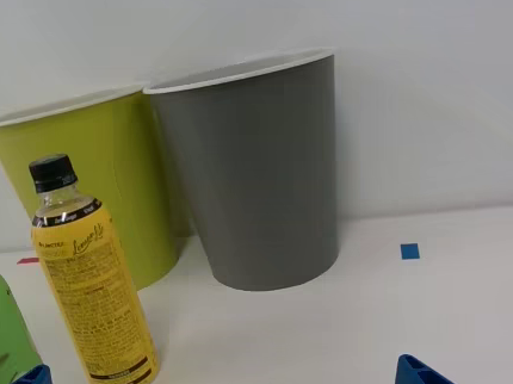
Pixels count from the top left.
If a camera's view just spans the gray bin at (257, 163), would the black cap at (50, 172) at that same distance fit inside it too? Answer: Yes
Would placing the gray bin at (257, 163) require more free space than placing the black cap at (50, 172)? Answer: Yes
